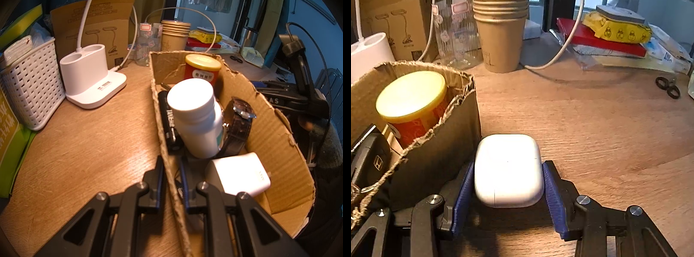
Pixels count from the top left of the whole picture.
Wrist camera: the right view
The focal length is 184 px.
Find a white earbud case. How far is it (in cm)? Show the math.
Position in the image: (509, 170)
Edges: (474, 170), (543, 170)
Span in the image = 543 - 474 = 69 px
Actual span ≈ 4.2 cm
Distance from the camera = focal length × actual span / span in the image = 184 × 4.2 / 69 = 11.2 cm
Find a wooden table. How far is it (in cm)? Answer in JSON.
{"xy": [615, 130], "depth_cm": 18.3}
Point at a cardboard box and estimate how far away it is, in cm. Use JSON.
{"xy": [451, 148], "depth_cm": 11.8}
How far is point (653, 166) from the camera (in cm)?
14.5
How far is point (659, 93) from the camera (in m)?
0.230
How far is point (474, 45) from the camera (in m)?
0.254
